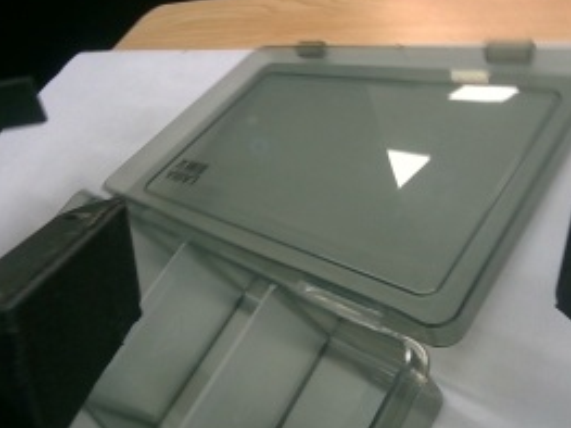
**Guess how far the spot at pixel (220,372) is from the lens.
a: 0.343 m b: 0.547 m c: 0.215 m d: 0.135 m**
d

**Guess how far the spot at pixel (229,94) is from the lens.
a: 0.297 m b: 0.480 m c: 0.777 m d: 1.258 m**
a

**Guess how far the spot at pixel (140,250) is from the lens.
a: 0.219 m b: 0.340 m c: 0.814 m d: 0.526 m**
a

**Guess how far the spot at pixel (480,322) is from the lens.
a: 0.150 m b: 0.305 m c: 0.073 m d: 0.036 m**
a

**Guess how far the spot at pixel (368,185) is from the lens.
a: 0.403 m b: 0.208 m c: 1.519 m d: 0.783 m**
b

